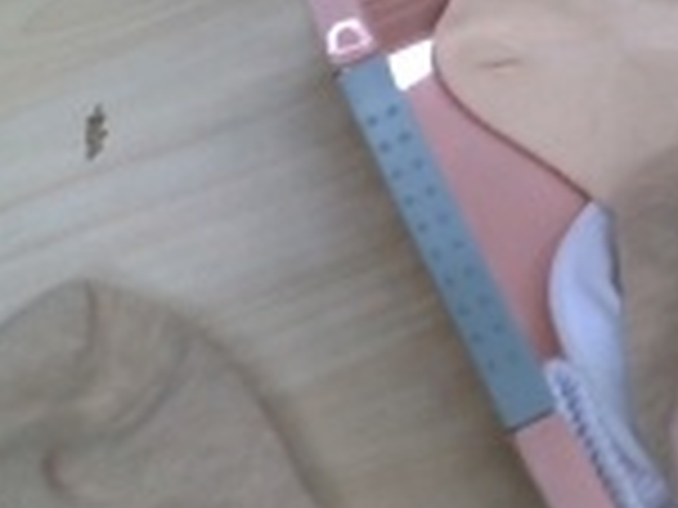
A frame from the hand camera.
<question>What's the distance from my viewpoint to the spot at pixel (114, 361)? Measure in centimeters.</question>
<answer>26.3 cm</answer>
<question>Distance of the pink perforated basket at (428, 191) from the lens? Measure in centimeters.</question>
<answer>19.1 cm</answer>
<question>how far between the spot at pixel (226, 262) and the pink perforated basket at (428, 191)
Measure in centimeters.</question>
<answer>10.0 cm</answer>
